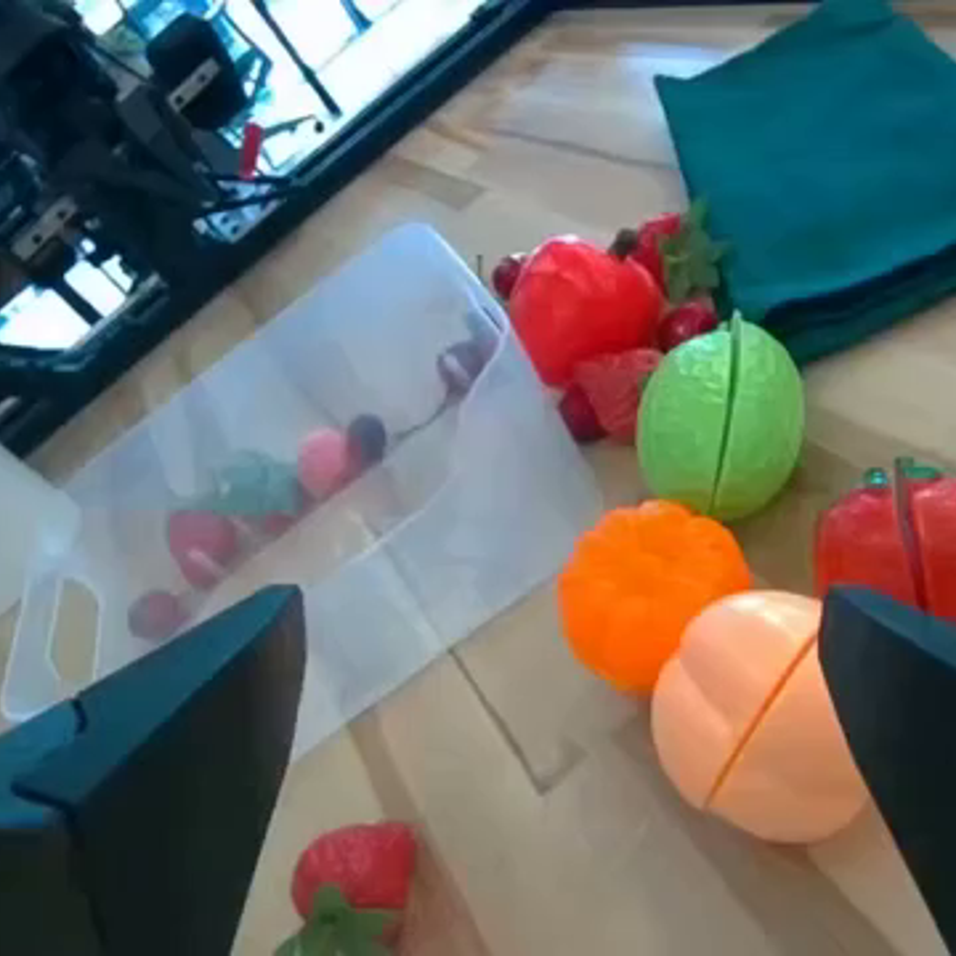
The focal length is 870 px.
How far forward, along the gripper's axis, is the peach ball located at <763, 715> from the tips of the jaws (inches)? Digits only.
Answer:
1.9
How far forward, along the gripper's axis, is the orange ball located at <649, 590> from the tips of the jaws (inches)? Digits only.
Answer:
4.0
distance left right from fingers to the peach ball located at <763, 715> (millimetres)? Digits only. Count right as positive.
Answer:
40
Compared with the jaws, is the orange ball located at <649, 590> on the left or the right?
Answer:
right
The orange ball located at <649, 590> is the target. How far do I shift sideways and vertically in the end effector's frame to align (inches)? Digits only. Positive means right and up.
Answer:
(1.0, -2.0)
